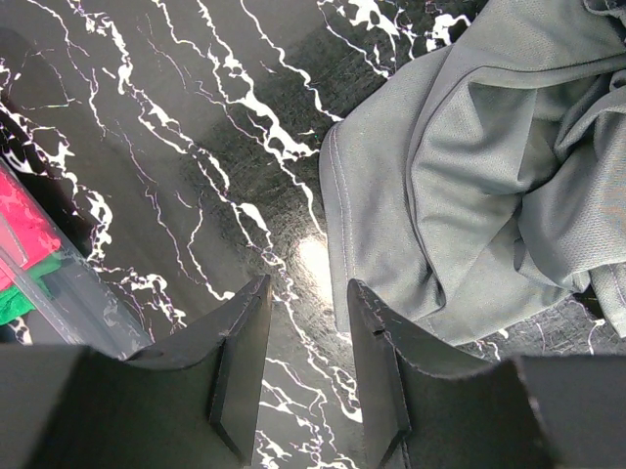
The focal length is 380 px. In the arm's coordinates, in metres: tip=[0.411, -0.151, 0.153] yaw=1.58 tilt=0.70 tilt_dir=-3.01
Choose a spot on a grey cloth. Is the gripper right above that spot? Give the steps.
Grey cloth: pixel (474, 178)
Where the gripper would land: (330, 232)
Gap right in the image ≈ 0.088 m
Gap up in the image ≈ 0.042 m
Image right, in the arm's axes = (cos(yaw), sin(yaw)) = (cos(1.58), sin(1.58)) = (-0.009, 1.000)
Image up, in the arm's axes = (-sin(yaw), cos(yaw)) = (-1.000, -0.009)
Move = gap right × image right + gap up × image up = 0.088 × (-0.009, 1.000) + 0.042 × (-1.000, -0.009) = (-0.043, 0.088) m
New position = tip + move = (0.411, -0.151) + (-0.043, 0.088) = (0.368, -0.063) m
Distance to move = √((-0.043)² + 0.088²) = 0.098 m
Lined up (within 0.02 m)? 0.098 ≥ 0.02, so no
